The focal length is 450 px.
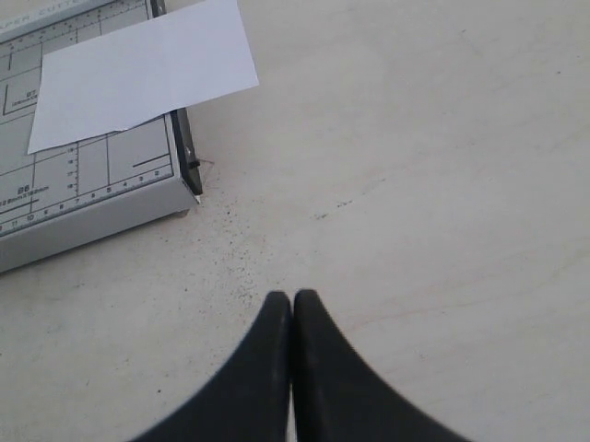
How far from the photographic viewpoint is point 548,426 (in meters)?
0.199

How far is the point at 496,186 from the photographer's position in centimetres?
26.4

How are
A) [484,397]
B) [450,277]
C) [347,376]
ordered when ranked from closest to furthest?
[347,376] → [484,397] → [450,277]

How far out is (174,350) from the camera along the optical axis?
25.5 cm

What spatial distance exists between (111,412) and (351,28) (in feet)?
1.017

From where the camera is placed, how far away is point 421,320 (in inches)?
9.21

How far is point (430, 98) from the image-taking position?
1.009 feet

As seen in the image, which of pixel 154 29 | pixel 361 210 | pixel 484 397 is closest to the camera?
pixel 484 397

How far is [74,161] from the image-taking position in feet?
0.967

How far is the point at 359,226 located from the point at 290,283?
0.052 metres

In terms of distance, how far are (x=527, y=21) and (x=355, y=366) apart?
32.8cm

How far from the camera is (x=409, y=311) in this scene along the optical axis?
238 millimetres

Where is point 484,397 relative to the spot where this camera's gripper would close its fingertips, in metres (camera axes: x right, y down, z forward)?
(0.088, 0.058, 0.090)

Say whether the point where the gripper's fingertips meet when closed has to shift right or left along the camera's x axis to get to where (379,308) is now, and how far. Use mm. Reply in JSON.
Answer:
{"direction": "right", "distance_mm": 46}

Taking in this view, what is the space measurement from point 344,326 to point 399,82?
177mm

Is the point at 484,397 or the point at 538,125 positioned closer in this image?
the point at 484,397

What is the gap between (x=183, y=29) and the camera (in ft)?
1.124

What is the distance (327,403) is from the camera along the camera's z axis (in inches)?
2.70

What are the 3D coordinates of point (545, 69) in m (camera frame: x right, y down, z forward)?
(0.164, -0.087, 0.299)

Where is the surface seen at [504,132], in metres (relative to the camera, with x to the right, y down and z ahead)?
(0.130, -0.043, 0.282)

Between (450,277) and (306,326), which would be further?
(450,277)

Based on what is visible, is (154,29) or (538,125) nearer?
(538,125)

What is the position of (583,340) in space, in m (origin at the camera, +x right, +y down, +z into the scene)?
(0.135, 0.064, 0.214)

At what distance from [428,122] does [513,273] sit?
111 millimetres

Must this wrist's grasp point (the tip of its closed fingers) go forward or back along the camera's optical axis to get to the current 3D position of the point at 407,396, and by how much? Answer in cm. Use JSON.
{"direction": "forward", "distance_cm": 9.7}

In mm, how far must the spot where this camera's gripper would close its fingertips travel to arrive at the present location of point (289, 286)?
140

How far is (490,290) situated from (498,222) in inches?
1.59
